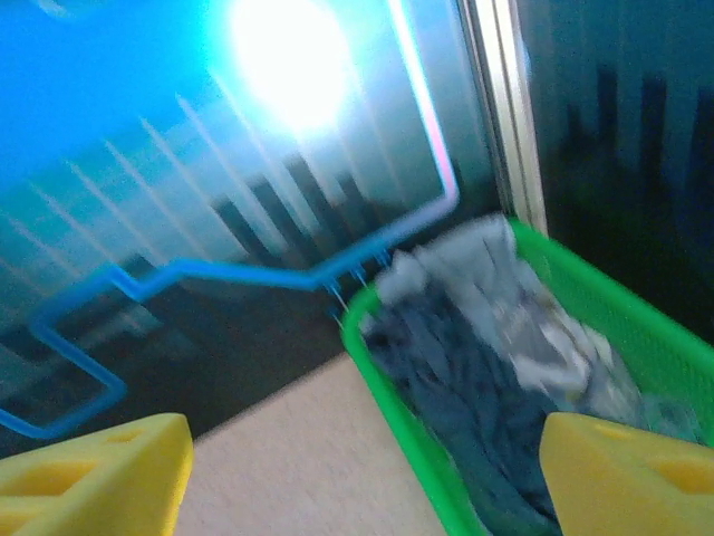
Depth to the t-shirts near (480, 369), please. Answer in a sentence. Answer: The picture puts the t-shirts near (480, 369) at a depth of 451 millimetres.
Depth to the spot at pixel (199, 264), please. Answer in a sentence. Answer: The picture puts the spot at pixel (199, 264) at a depth of 473 millimetres.
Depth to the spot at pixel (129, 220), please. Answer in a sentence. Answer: The picture puts the spot at pixel (129, 220) at a depth of 422 millimetres.
